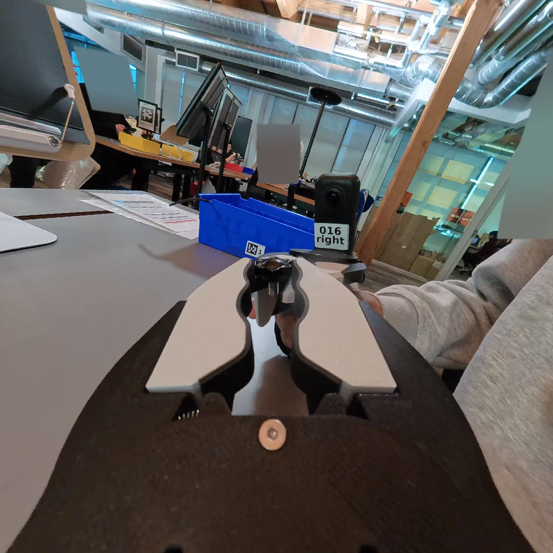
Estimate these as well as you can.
How far off is the black knob at pixel (273, 267) from whoever took this picture?
[1] 0.064 metres [2] 0.031 metres [3] 0.135 metres [4] 0.015 metres

3

How far off is the blue bin at pixel (239, 227) from whoever took this picture?
[1] 0.261 metres [2] 0.473 metres

2

How far off is the grey metal wedge at pixel (263, 305) from whoever took this picture?
[1] 0.047 metres [2] 0.092 metres [3] 0.352 metres [4] 0.180 metres

4

How far off is the paper sheet at pixel (149, 209) from whoever took this picture?
[1] 0.062 metres [2] 0.620 metres [3] 0.287 metres [4] 0.133 metres

2

How far off is the grey table at pixel (90, 284) from whoever took this picture?
[1] 0.153 metres [2] 0.283 metres [3] 0.083 metres [4] 0.045 metres

2

